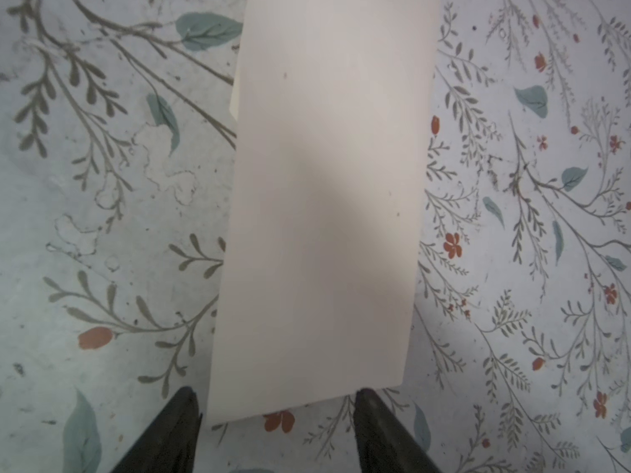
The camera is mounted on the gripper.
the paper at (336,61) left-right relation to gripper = right
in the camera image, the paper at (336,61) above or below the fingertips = above
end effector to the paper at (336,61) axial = 9.2 cm
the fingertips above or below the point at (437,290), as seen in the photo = below
